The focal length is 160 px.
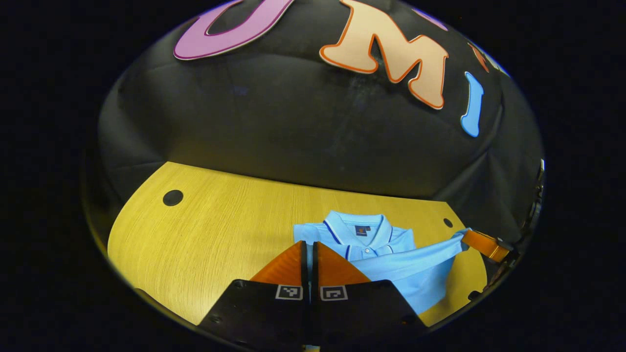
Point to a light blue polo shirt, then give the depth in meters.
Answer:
[371, 238], 0.290 meters

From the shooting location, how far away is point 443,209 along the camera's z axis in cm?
43.3

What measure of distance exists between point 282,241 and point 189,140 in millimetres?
329

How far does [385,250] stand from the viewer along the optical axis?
253 mm

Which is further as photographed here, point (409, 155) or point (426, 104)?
point (409, 155)

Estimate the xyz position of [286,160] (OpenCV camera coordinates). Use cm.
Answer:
(-5.6, -4.4, 33.6)

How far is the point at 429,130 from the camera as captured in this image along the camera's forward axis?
0.290m

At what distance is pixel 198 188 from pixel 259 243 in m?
0.201

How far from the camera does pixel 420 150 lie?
328 mm

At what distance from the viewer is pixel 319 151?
32.4 centimetres

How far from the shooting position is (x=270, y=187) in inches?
13.94

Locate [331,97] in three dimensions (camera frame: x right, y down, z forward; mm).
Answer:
(34, -167, 247)

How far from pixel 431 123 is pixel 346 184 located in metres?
0.290

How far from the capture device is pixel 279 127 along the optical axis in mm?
282

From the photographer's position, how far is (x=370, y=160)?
1.136 ft

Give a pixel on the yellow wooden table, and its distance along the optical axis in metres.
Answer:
(220, 234), 0.212 metres

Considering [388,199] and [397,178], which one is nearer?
[397,178]

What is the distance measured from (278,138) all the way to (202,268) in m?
0.299

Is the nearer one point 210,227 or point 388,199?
point 210,227
